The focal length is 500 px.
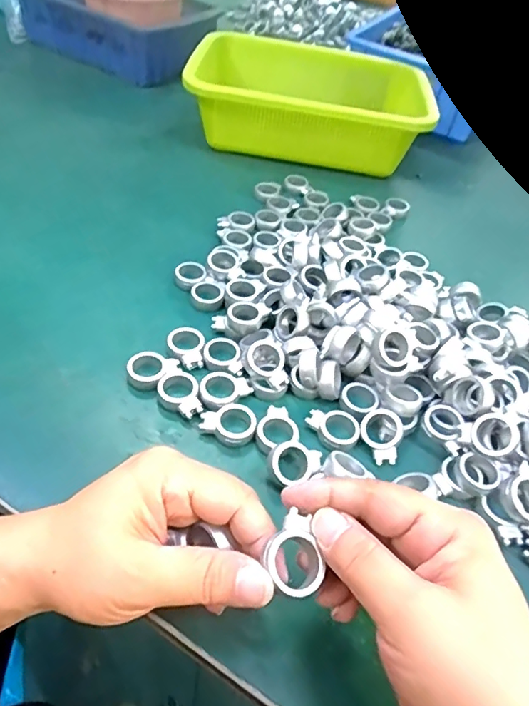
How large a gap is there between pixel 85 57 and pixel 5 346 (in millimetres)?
526

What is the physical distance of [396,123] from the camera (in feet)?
1.688

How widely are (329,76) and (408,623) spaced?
25.42 inches

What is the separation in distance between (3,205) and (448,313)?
390 mm

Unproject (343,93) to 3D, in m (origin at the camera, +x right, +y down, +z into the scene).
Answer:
(0.103, -0.337, 0.654)

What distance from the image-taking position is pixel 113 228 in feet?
1.469

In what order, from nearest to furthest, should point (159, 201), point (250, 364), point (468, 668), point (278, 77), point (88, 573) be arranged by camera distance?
point (468, 668) → point (88, 573) → point (250, 364) → point (159, 201) → point (278, 77)

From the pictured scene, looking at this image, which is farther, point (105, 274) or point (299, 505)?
point (105, 274)

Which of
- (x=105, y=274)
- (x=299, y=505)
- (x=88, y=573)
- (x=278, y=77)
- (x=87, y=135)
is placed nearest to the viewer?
(x=88, y=573)

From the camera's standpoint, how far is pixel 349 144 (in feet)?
1.748

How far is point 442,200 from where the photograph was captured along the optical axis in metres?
0.583

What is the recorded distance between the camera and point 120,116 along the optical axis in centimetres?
59.5

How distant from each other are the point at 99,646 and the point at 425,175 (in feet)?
2.207

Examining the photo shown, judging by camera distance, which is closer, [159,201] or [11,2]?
[159,201]

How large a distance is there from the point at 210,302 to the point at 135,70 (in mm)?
442

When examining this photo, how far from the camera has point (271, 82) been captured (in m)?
0.632

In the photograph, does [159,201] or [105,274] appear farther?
[159,201]

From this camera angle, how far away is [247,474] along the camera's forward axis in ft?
1.008

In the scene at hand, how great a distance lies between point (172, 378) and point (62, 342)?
8.3 centimetres

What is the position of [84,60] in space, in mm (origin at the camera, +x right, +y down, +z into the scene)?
(-243, -395, 681)

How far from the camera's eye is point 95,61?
0.672m

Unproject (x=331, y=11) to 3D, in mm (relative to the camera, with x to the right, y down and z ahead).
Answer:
(116, -595, 876)

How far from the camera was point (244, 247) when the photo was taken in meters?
0.439
